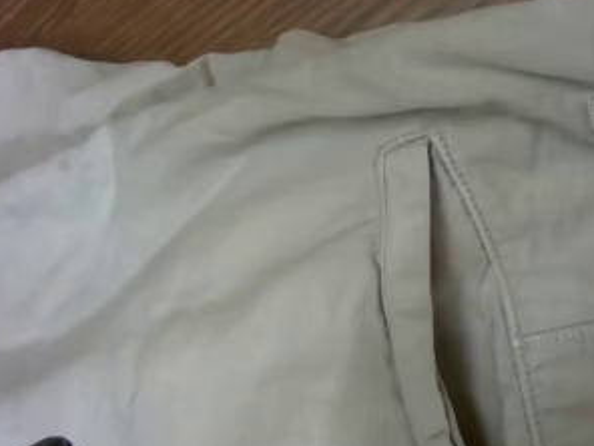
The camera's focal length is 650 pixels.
Between the surface at x=131, y=310 and the surface at x=75, y=402, the distance is 2.0 in.
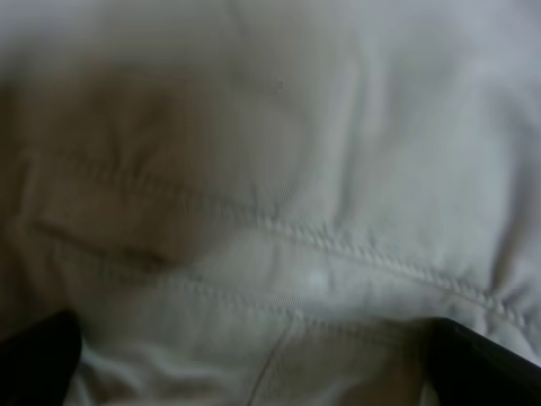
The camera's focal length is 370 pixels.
Between the surface at x=299, y=329 and the surface at x=24, y=310, the distance is 2.8 in.
